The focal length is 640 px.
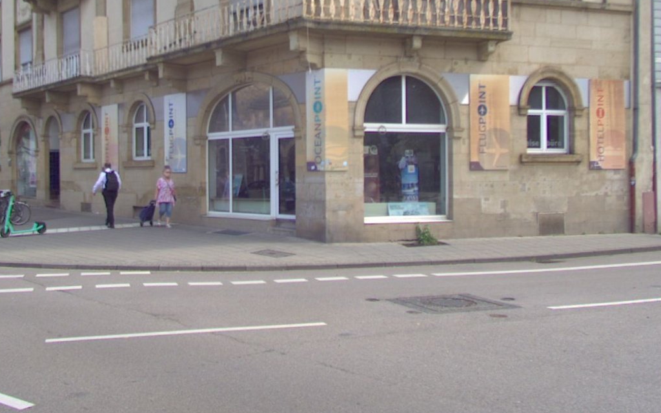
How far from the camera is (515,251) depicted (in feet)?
49.4

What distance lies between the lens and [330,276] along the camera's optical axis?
1187cm

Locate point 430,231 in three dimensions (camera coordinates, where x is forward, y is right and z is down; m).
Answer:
(15.33, 2.26, 0.55)

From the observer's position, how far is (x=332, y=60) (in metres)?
14.2

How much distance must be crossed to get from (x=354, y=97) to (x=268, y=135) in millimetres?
2528

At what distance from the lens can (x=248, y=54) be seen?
15363 millimetres

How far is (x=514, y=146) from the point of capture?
1619cm

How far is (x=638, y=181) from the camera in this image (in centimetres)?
1760

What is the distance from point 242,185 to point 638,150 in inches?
401

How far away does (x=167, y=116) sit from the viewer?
18247 millimetres

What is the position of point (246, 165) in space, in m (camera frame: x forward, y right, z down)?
(19.65, -2.60, -1.23)

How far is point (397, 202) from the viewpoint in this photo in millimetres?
18447

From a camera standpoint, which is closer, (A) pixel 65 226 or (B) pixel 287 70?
(B) pixel 287 70

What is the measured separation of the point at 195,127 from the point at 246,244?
419 centimetres

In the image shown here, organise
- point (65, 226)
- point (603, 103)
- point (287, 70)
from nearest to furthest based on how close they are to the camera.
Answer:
point (287, 70) < point (603, 103) < point (65, 226)

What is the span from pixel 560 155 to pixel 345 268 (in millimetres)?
7444

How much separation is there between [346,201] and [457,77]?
3989mm

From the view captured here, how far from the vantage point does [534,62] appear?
1631 cm

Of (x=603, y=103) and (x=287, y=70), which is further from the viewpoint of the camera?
(x=603, y=103)

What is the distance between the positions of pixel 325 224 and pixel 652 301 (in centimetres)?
667

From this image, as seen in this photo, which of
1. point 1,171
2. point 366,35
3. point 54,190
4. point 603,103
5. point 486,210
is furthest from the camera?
point 1,171

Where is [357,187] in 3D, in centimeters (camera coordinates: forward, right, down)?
(1458, 57, -42)

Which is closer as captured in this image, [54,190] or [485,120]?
[485,120]
